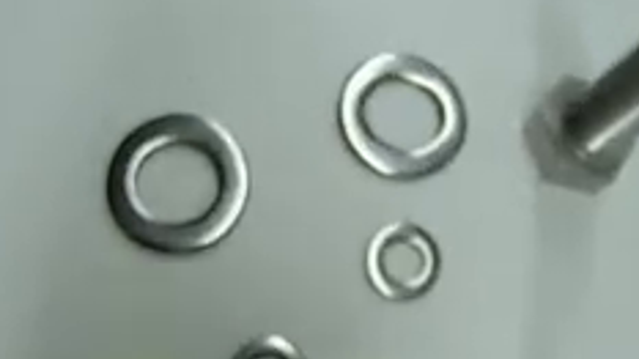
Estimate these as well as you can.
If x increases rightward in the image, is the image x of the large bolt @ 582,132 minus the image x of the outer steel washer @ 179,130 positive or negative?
positive
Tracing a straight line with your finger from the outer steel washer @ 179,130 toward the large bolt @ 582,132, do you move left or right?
right
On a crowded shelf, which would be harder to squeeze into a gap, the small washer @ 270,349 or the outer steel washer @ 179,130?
the outer steel washer
